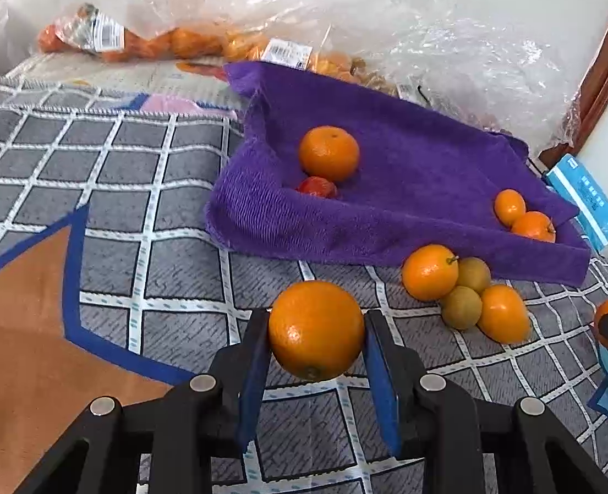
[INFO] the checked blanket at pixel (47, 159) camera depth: 16.6 cm
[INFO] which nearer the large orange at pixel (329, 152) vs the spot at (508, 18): the large orange at pixel (329, 152)
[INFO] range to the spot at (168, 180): 18.2 cm
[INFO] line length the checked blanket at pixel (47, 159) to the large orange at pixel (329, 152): 18.7 cm
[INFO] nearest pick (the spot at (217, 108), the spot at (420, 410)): the spot at (420, 410)
